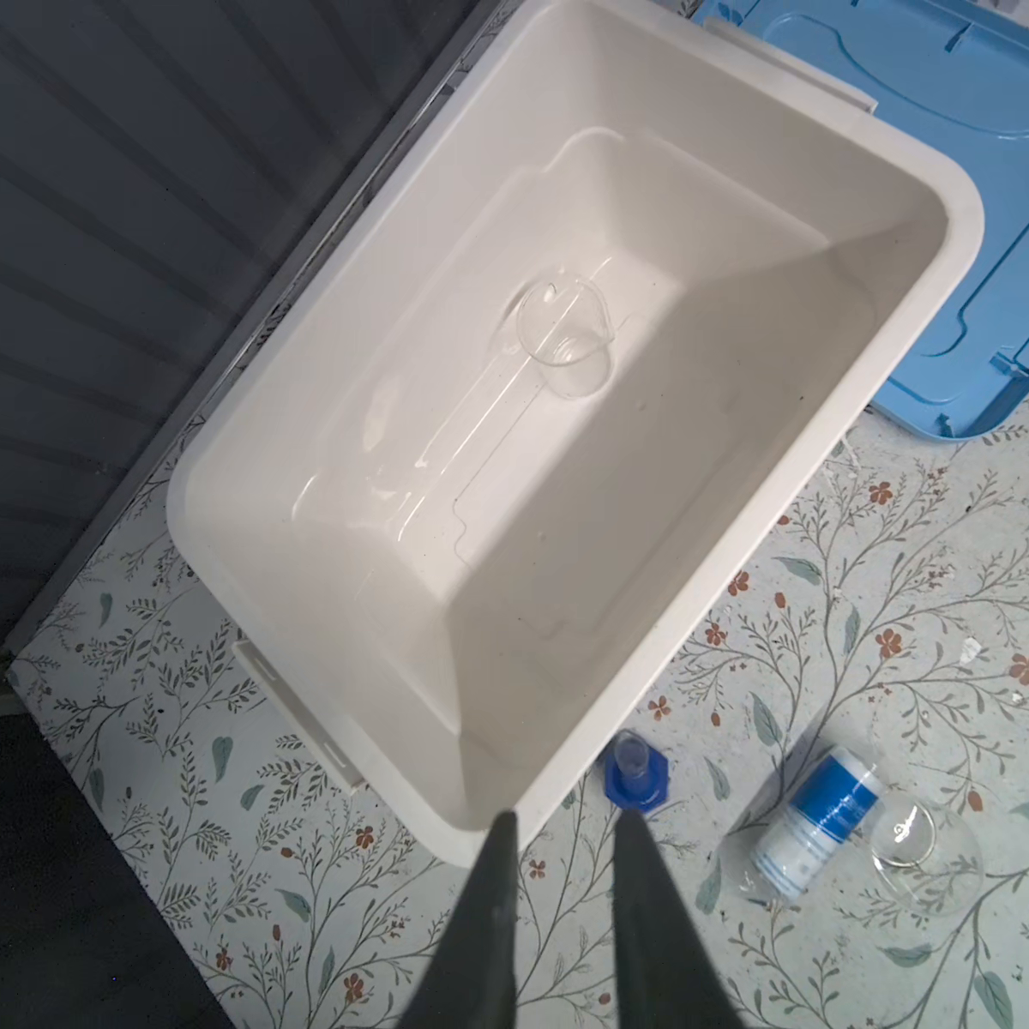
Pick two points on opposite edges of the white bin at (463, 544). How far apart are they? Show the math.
Real size ~ 23.4 cm
Edges: (343, 242), (751, 551)
Size in the image = sqrt((751 - 343)**2 + (551 - 242)**2) = 512 px
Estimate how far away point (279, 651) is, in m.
0.256
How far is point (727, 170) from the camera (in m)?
0.297
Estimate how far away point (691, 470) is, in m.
0.398
